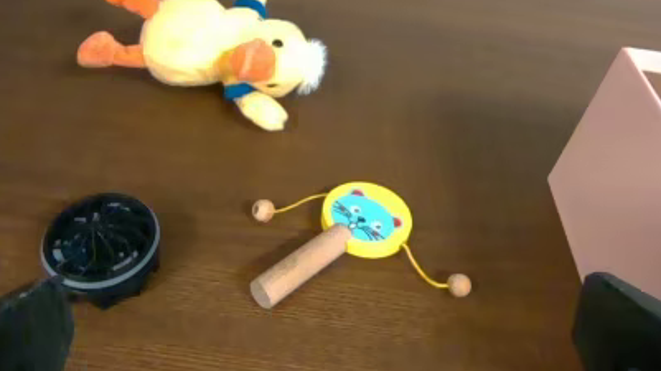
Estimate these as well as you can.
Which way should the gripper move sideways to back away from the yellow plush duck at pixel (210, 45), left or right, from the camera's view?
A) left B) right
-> B
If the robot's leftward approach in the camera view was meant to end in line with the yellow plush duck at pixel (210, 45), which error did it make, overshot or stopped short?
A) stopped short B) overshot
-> A
